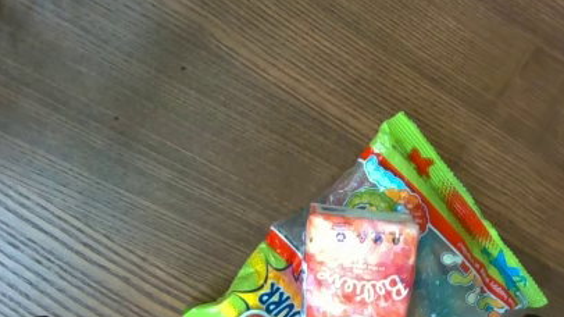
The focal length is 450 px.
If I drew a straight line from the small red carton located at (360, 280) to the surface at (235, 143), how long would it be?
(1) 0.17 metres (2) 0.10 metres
(2) 0.10 metres
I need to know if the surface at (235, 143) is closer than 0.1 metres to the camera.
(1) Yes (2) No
(2) No
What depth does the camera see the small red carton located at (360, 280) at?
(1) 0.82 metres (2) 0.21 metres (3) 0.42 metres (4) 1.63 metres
(2) 0.21 metres
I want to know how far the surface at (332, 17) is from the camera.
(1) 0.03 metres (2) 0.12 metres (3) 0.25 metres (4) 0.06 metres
(3) 0.25 metres
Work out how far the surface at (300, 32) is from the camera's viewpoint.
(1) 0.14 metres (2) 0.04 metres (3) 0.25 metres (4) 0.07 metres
(3) 0.25 metres
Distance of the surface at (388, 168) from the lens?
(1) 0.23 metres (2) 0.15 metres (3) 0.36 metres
(1) 0.23 metres
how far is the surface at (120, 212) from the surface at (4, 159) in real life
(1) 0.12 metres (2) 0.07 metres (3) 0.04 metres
(2) 0.07 metres
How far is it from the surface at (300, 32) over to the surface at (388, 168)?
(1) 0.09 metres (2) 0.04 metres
(1) 0.09 metres
